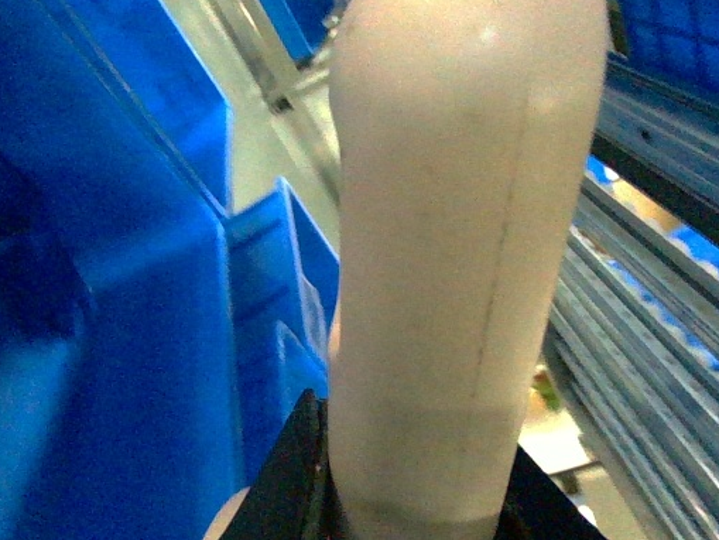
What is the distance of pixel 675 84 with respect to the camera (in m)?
0.34

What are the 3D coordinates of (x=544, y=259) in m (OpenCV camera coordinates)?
(0.019, -0.001, 0.060)

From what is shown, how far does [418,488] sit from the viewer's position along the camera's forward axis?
0.07 metres

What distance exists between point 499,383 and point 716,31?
318 millimetres

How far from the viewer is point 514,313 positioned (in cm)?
6.0

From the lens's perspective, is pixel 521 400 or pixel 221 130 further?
pixel 221 130

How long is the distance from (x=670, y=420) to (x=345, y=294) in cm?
66.9

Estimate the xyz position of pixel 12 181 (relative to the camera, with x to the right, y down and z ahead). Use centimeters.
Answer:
(-28.2, -7.2, 44.9)

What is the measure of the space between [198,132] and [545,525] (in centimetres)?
83.9

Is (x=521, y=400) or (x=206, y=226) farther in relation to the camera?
(x=206, y=226)

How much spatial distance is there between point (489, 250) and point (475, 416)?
0.067 ft

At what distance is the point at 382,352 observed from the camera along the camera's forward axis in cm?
6.2

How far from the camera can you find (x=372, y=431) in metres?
0.07

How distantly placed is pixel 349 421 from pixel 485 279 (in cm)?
2.5

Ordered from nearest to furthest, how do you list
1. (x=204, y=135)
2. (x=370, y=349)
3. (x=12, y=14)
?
(x=370, y=349), (x=12, y=14), (x=204, y=135)

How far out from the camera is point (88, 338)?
0.49 meters

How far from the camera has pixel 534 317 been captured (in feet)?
0.20

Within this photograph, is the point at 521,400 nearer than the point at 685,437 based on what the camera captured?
Yes

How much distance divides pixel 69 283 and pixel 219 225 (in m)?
0.14

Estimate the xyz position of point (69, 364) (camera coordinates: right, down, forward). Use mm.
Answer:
(-246, 80, 474)

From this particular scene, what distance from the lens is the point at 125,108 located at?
0.45m

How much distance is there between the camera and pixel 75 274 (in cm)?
49.9

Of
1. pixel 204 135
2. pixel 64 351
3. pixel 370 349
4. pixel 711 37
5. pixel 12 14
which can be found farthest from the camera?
pixel 204 135
